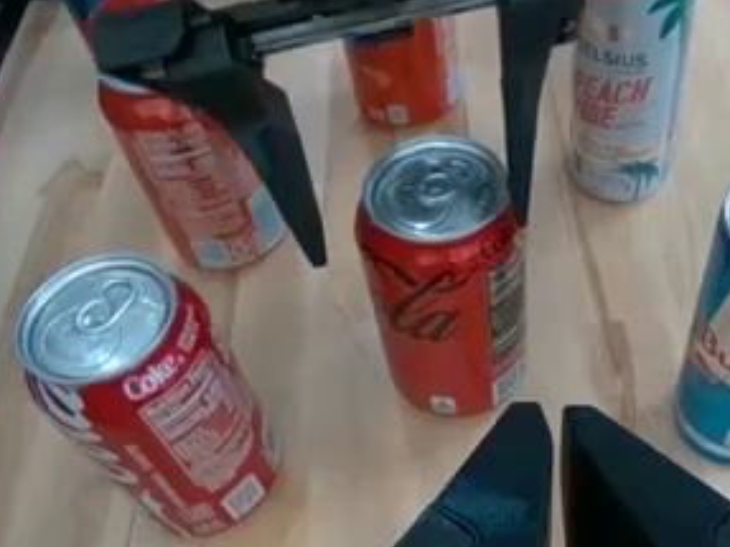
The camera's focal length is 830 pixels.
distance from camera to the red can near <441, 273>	29.6 cm.
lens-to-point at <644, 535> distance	6.5 cm.
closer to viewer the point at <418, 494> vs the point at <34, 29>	The point at <418, 494>.
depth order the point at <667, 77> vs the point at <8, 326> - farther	The point at <8, 326>.
